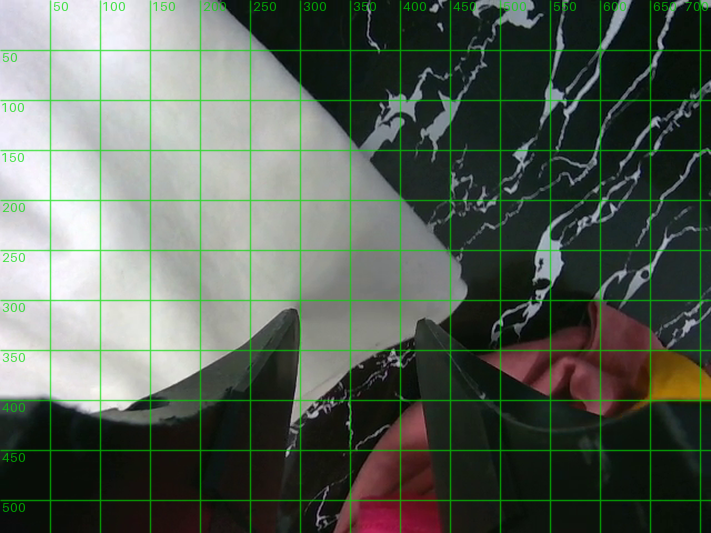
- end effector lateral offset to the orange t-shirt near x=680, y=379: Right 5.2 in.
